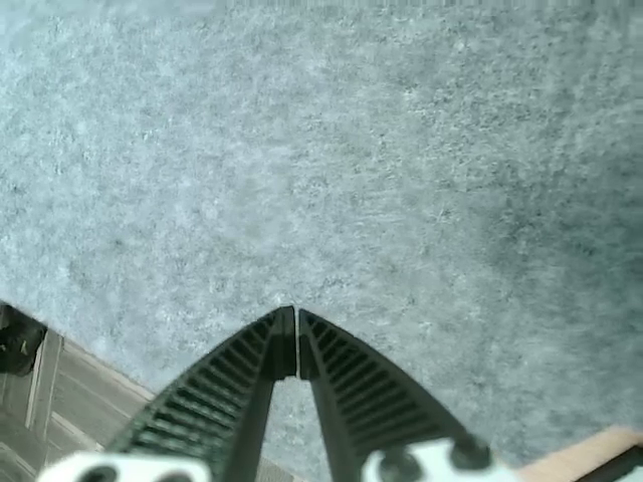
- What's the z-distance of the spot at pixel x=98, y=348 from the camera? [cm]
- About 29.6 centimeters
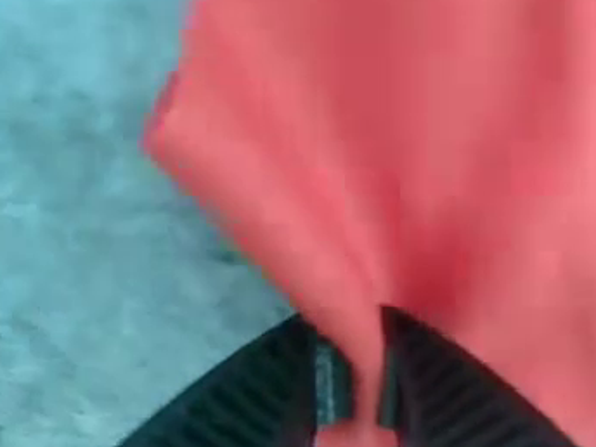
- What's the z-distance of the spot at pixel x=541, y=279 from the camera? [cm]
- About 11.6 centimeters
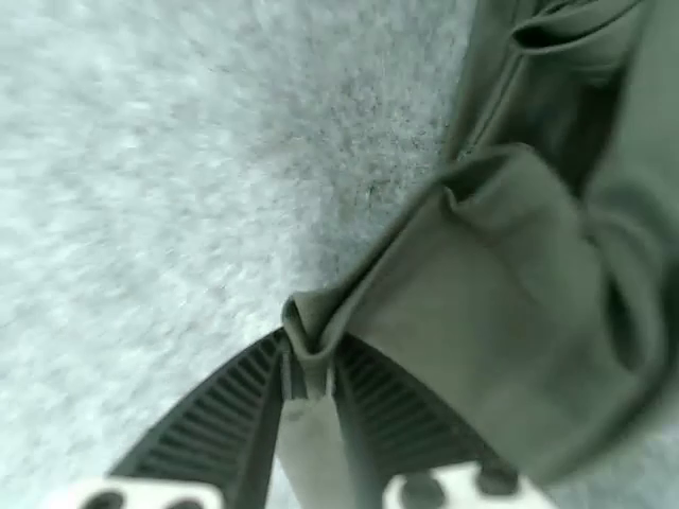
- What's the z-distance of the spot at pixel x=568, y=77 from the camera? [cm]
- About 14.7 centimeters
